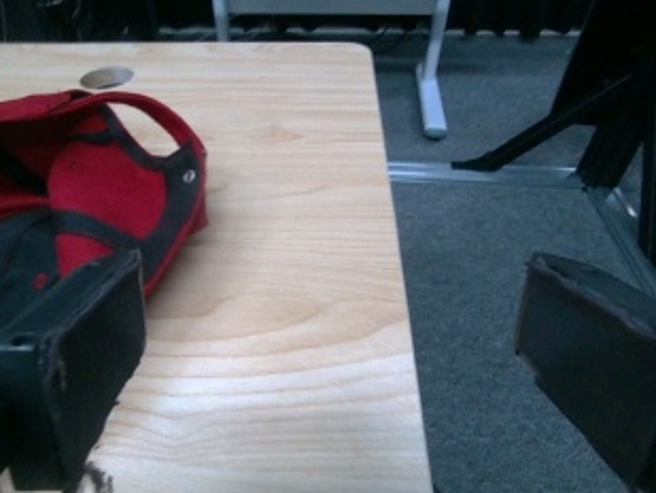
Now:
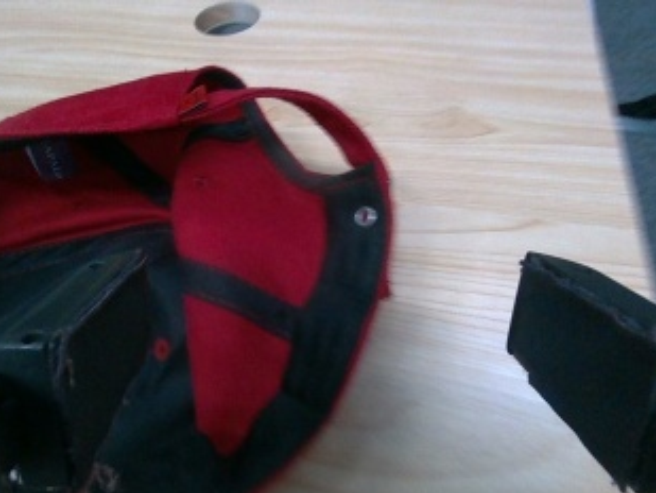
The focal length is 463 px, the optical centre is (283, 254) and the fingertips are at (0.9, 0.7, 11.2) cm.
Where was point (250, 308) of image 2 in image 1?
[109, 244]
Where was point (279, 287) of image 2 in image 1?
[129, 227]
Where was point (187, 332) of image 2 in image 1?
[58, 260]
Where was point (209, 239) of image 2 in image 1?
[76, 199]
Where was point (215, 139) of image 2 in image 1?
[84, 141]
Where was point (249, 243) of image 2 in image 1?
[109, 203]
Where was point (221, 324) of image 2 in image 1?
[87, 256]
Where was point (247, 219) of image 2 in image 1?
[108, 190]
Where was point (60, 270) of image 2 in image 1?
out of view
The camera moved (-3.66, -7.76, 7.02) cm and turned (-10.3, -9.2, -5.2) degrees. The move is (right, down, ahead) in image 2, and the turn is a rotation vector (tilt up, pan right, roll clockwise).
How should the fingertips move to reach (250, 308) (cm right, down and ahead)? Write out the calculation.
Same point in image 1: (109, 244)
Lens distortion: small
Without the rotation = (109, 244) rotated by (10.3, 9.2, 5.2) degrees = (192, 150)
Parallax in y = 150 - 308 = -158 px
Pixels from centre = 150 - 254 = -104 px
Depth = (focal length * move down - pixels from centre * move ahead) / parallax = (463 * (-7.76) - (-104) * 7.02) / (-158) = (-3592.88 - (-730.08)) / (-158) = -2862.8 / (-158) = 18.1 cm
Right of the camera = (x - centre x) * depth / focal length = (250 - 283) * 18.1 / 463 = -1.3 cm
Down from the camera = (y - centre y) * depth / focal length = (308 - 254) * 18.1 / 463 = 2.1 cm
Offset = (right, down, depth) - fingertips = (-1.3, 2.1, 18.1) - (0.9, 0.7, 11.2) = (-2.2, 1.4, 6.9) cm
Would closing now pinch that exact spot? no
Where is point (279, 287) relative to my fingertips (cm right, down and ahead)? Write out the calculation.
Same point in image 1: (129, 227)
Lens distortion: small
Without the rotation = (129, 227) rotated by (10.3, 9.2, 5.2) degrees = (212, 134)
Parallax in y = 134 - 287 = -153 px
Pixels from centre = 134 - 254 = -120 px
Depth = (focal length * move down - pixels from centre * move ahead) / parallax = (463 * (-7.76) - (-120) * 7.02) / (-153) = (-3592.88 - (-842.4)) / (-153) = -2750.48 / (-153) = 18.0 cm
Right of the camera = (x - centre x) * depth / focal length = (279 - 283) * 18.0 / 463 = -0.2 cm
Down from the camera = (y - centre y) * depth / focal length = (287 - 254) * 18.0 / 463 = 1.3 cm
Offset = (right, down, depth) - fingertips = (-0.2, 1.3, 18.0) - (0.9, 0.7, 11.2) = (-1.1, 0.6, 6.8) cm
Would closing now pinch that exact spot? no
